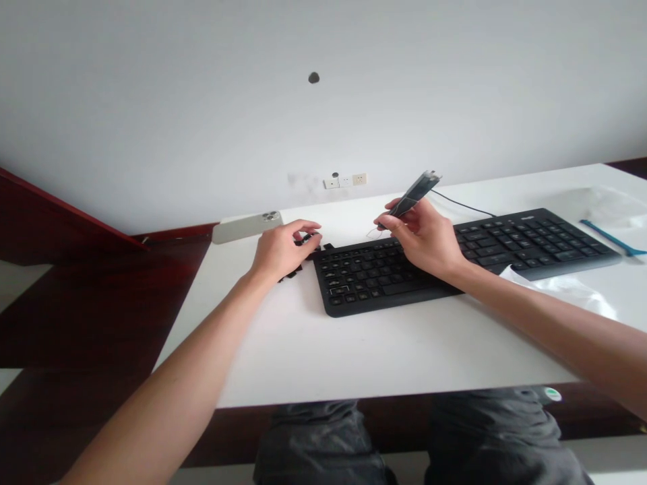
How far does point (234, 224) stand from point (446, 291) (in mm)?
448

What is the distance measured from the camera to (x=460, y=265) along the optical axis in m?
0.244

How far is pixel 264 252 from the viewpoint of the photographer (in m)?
0.310

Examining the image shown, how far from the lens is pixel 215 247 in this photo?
460 mm

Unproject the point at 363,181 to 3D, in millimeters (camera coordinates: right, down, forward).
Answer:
(248, -497, 1274)

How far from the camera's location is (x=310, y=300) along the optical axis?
12.63 inches

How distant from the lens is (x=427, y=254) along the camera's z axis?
24.8 cm

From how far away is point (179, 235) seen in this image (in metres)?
1.743

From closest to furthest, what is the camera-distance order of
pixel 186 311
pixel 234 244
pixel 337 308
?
pixel 337 308, pixel 186 311, pixel 234 244

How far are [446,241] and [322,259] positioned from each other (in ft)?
0.641

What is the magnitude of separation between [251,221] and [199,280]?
0.633 feet

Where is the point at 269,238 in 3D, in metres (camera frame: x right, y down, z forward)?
(-0.080, -0.008, 0.315)

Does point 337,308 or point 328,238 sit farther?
point 328,238

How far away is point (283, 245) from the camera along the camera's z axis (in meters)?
0.308

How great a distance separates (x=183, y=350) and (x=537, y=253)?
1.636 feet

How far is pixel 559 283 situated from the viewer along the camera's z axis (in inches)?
10.80

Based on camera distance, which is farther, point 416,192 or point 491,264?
point 491,264

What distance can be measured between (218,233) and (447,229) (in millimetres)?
450

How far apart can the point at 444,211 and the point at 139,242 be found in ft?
7.204

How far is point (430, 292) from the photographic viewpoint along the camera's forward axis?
0.294 metres

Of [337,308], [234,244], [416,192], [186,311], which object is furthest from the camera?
[234,244]

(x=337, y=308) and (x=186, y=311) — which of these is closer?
(x=337, y=308)

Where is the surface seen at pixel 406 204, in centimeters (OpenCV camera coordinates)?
(10.3, -6.3, 25.6)
